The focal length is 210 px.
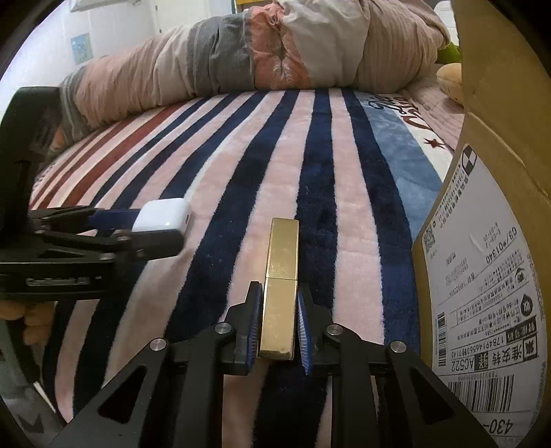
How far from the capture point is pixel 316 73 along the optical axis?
0.361m

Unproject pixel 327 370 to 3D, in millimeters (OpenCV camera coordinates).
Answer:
(19, 50, 64)

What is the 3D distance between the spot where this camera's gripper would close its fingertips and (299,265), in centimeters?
2.3

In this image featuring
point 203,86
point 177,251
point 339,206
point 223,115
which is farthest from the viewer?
point 203,86

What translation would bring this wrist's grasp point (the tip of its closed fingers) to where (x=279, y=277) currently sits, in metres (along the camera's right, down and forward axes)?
(0.001, -0.013, -0.014)

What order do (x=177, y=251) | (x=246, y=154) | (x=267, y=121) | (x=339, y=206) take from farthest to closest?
(x=267, y=121), (x=246, y=154), (x=339, y=206), (x=177, y=251)

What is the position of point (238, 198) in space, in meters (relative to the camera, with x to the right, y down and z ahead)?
(-0.032, -0.031, 0.178)

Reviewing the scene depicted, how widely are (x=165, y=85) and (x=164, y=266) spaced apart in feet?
1.592

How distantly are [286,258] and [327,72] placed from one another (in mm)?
454

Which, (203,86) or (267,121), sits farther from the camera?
(203,86)

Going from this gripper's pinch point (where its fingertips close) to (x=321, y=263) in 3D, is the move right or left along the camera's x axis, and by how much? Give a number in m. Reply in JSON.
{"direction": "right", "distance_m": 0.029}

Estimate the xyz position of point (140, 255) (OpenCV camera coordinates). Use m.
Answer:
(-0.078, 0.012, 0.105)

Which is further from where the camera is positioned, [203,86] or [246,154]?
[203,86]

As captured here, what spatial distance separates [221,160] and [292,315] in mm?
182

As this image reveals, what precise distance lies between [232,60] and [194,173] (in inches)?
13.52

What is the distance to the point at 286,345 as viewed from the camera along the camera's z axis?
0.312ft

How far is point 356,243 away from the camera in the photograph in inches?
5.57

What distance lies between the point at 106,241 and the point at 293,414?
131mm

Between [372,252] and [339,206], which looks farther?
[339,206]

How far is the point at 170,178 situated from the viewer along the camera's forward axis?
0.208m

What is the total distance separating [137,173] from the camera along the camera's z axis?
227 millimetres

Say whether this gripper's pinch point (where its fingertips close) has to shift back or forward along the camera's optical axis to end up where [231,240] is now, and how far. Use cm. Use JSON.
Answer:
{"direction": "forward", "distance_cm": 2.2}

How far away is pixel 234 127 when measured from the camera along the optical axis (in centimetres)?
28.2

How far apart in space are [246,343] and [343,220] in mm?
117

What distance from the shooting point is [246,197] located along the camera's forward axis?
0.178 meters

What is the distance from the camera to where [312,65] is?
1.114 ft

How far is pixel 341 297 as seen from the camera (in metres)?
0.119
